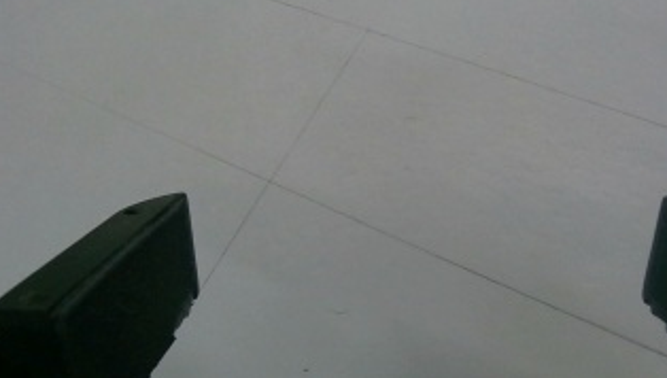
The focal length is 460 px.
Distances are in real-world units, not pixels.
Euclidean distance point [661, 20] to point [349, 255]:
0.19 m
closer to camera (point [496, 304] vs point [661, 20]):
point [496, 304]
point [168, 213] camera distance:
0.08 m
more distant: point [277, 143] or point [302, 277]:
point [277, 143]
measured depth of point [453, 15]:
0.23 m
